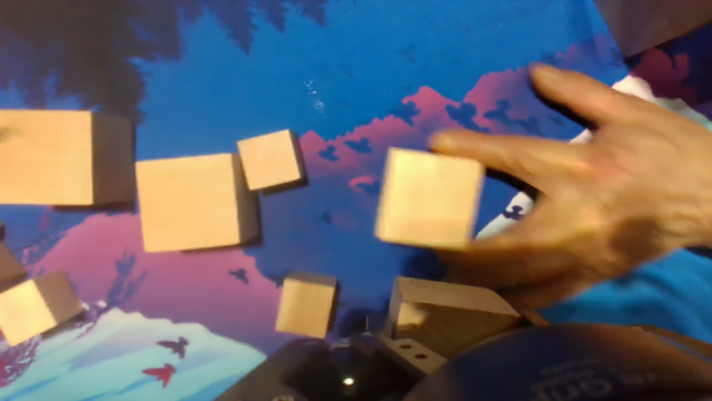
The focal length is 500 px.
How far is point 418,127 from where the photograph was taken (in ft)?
1.023

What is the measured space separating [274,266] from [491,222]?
0.457 ft

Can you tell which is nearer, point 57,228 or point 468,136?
point 468,136

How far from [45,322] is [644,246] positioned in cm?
32.6

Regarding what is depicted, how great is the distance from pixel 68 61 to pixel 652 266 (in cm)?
38.2

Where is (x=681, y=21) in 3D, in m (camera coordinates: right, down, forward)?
(0.156, -0.088, 0.246)

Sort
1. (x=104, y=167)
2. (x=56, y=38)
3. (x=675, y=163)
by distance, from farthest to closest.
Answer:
1. (x=56, y=38)
2. (x=104, y=167)
3. (x=675, y=163)

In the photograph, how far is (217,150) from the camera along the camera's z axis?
1.023ft

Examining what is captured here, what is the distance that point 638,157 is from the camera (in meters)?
0.247

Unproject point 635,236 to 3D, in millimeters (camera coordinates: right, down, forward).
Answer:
(135, 17, 251)

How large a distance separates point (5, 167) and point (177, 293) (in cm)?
11.6

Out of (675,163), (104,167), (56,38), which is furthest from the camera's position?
(56,38)

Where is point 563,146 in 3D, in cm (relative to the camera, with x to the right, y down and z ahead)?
(10.4, -2.9, 26.1)

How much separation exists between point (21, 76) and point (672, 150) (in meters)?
0.368

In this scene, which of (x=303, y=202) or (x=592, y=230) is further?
(x=303, y=202)

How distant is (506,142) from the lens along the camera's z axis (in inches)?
10.62

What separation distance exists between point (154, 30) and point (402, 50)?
0.496ft

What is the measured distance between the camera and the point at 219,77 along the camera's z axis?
1.013 ft

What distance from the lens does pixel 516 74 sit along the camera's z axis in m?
0.310

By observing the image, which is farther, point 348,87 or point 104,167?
point 348,87

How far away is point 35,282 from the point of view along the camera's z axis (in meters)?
0.287

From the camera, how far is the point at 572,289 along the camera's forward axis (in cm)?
27.2

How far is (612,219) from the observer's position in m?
0.249
